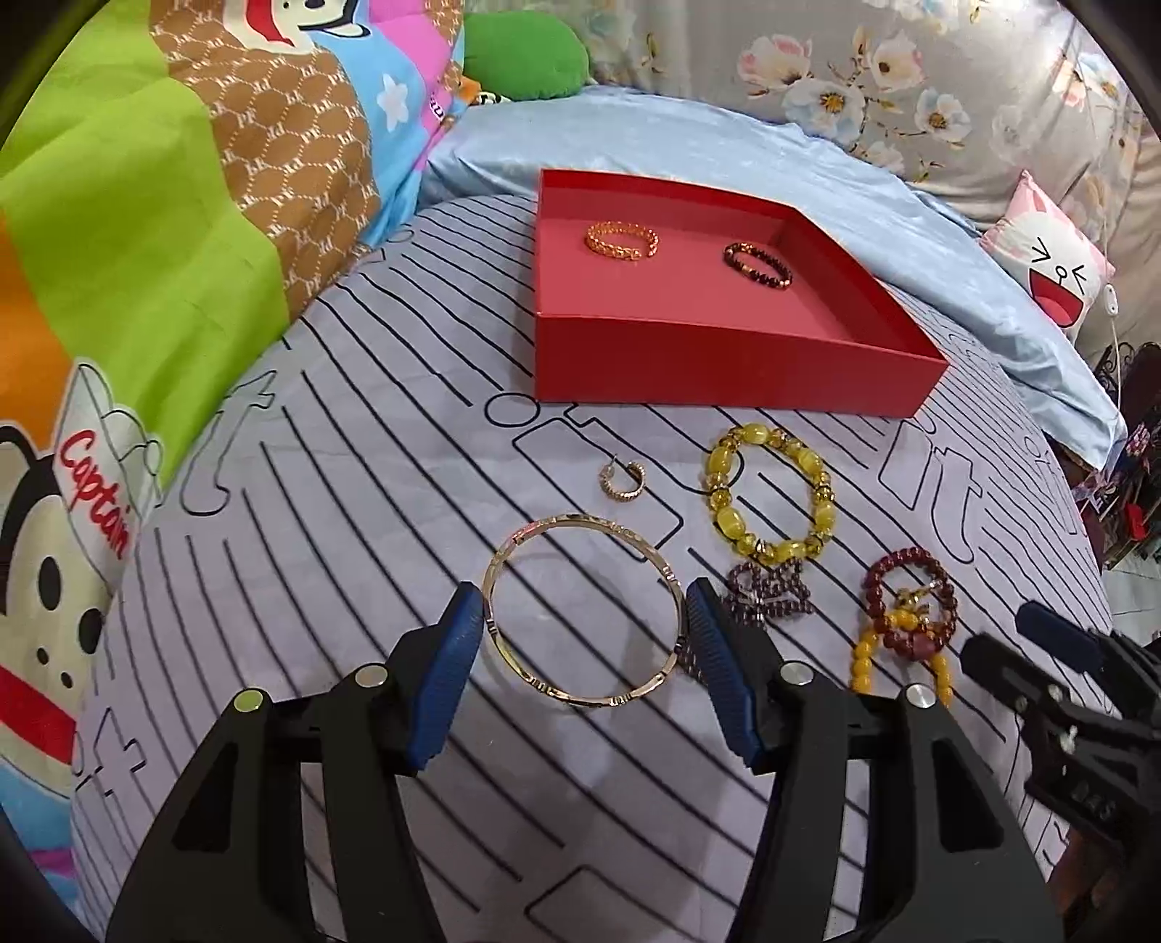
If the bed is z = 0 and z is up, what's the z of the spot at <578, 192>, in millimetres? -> about 26 millimetres
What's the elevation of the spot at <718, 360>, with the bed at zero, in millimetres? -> about 32 millimetres
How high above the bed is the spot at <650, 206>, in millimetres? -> about 20 millimetres
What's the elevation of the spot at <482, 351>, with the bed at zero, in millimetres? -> about 0 millimetres
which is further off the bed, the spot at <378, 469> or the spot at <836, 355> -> the spot at <836, 355>
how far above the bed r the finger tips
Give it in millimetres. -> about 24 millimetres
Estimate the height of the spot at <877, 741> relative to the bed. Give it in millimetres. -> about 80 millimetres
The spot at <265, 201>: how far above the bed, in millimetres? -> about 75 millimetres
